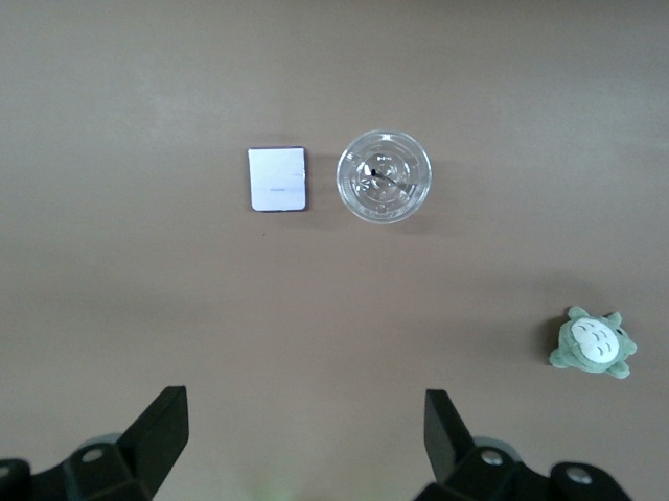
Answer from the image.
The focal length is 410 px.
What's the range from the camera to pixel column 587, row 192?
0.56 m.
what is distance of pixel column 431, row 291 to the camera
0.60 m.
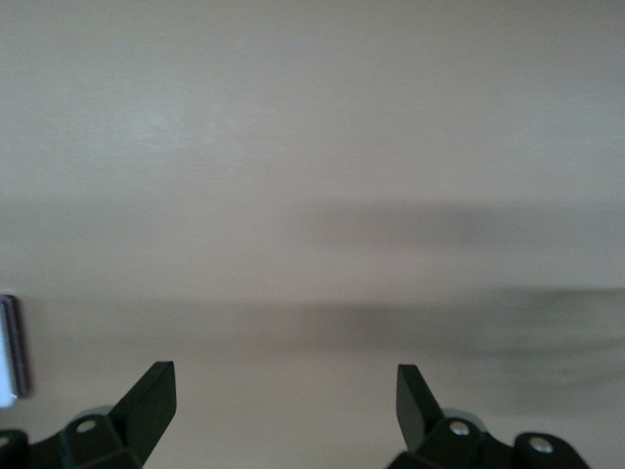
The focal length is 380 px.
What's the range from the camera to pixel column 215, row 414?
0.30 m.
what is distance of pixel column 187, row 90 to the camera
0.26 m.
